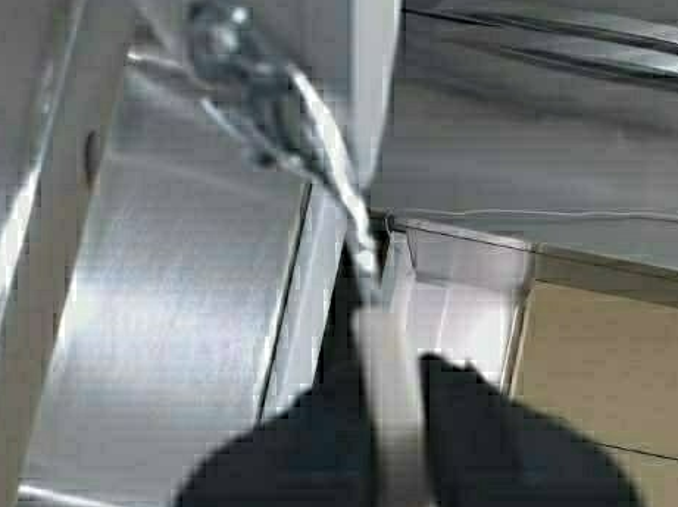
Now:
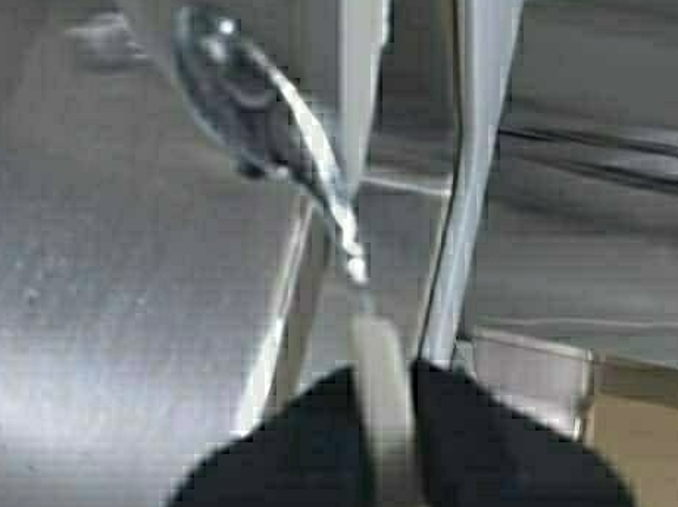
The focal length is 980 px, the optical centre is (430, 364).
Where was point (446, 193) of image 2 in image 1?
hidden
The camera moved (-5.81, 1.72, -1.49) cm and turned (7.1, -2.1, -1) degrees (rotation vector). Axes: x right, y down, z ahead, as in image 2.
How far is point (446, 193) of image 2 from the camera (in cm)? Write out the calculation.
Same point in image 1: hidden, so can't triangulate
Estimated depth ≈ 70.5 cm
